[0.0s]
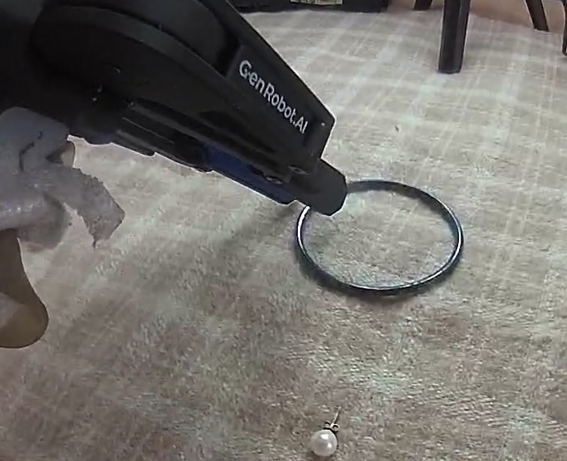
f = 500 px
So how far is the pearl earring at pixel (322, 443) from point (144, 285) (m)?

I'd say 0.108 m.

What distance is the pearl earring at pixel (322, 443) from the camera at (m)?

Roughly 0.144 m from the viewpoint.

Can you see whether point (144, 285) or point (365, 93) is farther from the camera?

The more distant is point (365, 93).

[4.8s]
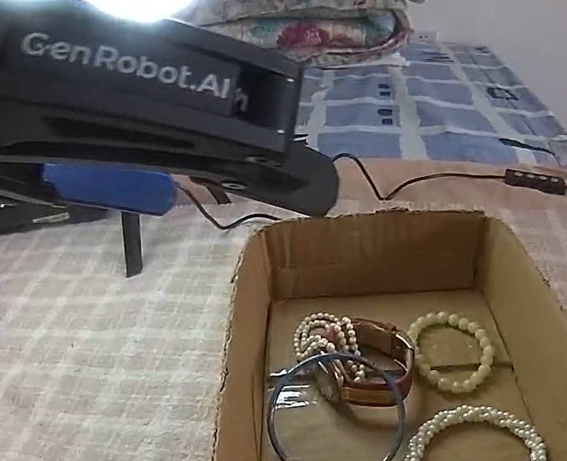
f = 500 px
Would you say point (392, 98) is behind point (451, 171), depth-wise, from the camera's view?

yes

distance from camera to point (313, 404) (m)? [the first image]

Maybe 0.157 m.

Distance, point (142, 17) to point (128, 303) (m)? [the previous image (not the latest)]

approx 0.143 m

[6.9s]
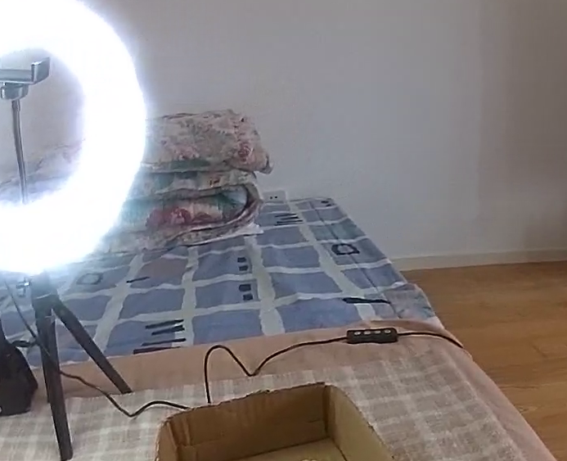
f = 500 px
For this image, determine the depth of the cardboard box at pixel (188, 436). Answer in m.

The depth is 0.431 m.

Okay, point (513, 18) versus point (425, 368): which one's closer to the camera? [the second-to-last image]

That would be point (425, 368).

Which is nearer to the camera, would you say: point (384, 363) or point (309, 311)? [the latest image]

The closer one is point (384, 363).

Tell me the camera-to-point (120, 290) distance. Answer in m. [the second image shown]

Roughly 0.403 m.

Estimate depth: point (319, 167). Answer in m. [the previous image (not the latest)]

Looks like 0.145 m.

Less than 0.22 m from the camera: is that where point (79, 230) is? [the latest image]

no

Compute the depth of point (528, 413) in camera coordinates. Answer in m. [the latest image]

I'd estimate 0.968 m.

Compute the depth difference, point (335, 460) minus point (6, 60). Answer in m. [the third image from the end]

Estimated 0.055 m.

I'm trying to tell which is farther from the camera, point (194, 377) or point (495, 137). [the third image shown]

Point (495, 137) is deeper.

